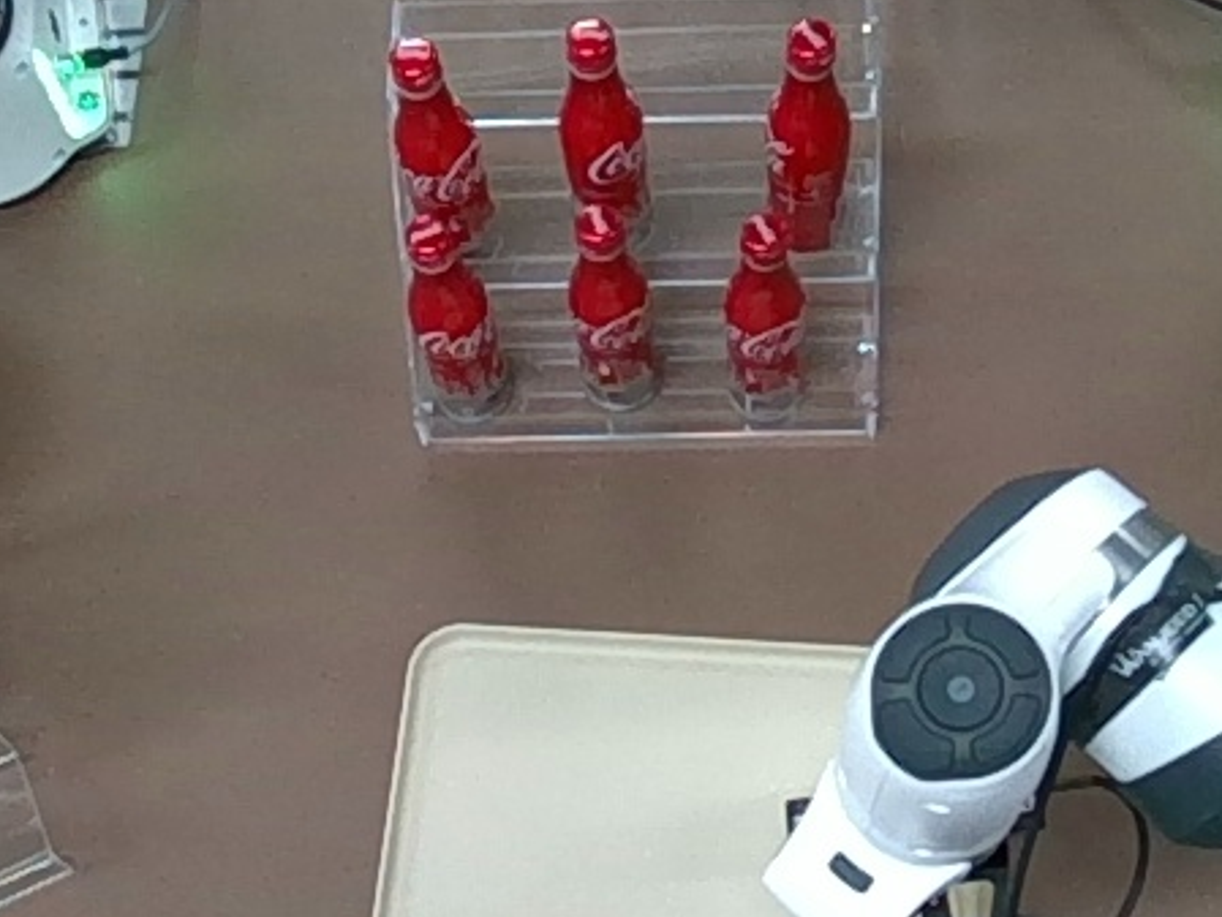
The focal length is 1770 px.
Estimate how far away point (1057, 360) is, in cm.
120.8
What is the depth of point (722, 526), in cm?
117.1
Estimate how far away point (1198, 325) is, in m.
1.21
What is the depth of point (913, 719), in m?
0.67
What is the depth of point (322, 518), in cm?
118.8
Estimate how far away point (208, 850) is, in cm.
110.2
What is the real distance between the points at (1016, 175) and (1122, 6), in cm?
17.3
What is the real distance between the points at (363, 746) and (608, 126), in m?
0.41
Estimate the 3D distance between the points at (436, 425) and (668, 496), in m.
0.17
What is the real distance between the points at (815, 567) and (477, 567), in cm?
22.2
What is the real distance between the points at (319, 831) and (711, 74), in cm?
61.0
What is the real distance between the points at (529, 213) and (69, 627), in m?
0.42
